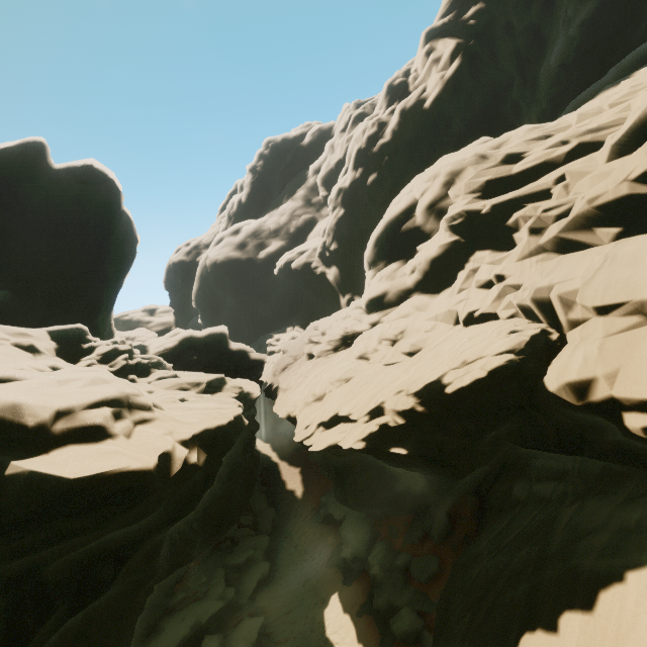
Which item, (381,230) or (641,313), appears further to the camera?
(381,230)

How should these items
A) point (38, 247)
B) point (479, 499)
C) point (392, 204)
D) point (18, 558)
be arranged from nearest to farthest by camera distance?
point (18, 558) < point (479, 499) < point (392, 204) < point (38, 247)

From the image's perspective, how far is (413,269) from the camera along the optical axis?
23734 mm

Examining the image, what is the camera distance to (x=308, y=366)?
27.3 m

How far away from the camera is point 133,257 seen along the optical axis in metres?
41.2

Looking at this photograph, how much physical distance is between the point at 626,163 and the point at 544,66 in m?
39.2

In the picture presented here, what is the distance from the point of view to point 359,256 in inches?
1908

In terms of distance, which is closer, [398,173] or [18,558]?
[18,558]

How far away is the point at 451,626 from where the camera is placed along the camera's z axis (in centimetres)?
1046

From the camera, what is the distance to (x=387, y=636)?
49.9 ft

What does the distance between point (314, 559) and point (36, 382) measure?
73.0ft

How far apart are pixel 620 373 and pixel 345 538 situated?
66.1 ft

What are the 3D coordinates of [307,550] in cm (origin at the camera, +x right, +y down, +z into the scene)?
(-114, 1644, 2344)

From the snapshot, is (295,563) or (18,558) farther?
(295,563)

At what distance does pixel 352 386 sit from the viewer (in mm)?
19156

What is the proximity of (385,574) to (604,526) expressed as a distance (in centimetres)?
1211

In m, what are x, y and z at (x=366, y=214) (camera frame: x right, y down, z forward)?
(6.16, -15.57, 46.34)

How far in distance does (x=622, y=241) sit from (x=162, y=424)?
654 inches

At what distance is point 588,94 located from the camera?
29.0 metres

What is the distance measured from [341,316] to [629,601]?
26219 mm

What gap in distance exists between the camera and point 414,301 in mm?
23078

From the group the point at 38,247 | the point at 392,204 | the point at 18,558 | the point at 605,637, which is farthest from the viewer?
the point at 38,247

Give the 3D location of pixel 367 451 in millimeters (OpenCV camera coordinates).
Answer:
(1690, 4914, 12430)
